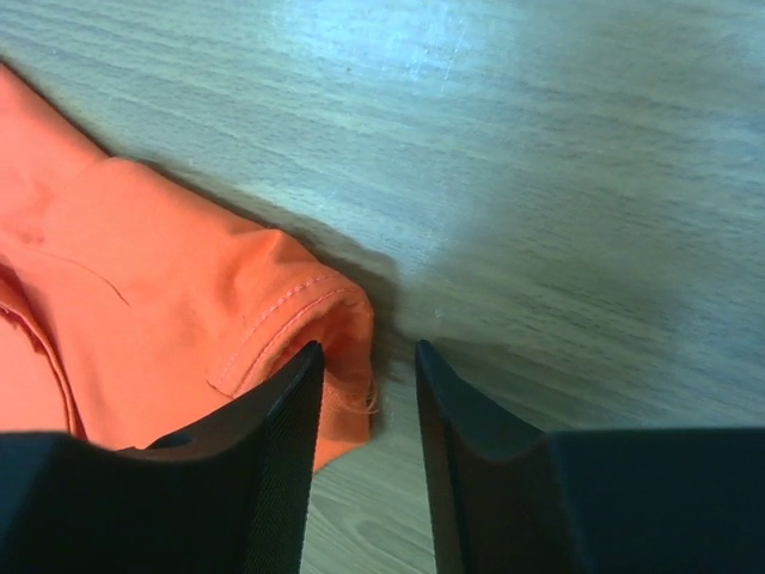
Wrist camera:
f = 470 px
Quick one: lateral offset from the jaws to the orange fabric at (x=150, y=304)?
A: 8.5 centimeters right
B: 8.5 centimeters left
B

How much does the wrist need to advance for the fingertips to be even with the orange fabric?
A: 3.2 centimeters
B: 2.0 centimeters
A

